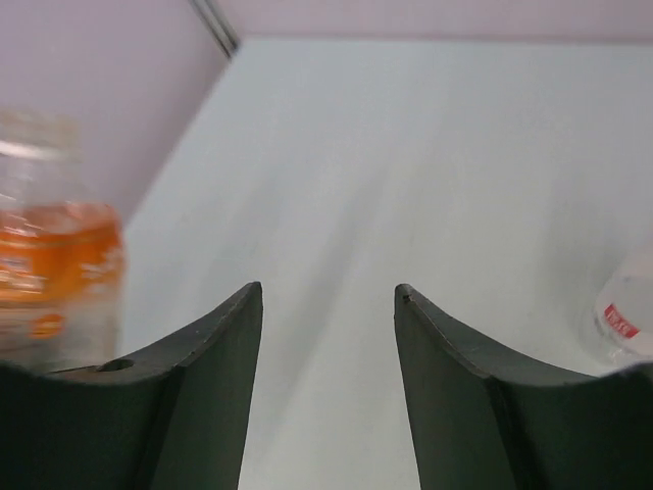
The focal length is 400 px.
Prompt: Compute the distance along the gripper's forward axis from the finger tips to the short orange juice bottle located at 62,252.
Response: About 1.5 centimetres, forward only.

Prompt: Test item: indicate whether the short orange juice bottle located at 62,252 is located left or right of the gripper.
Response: left

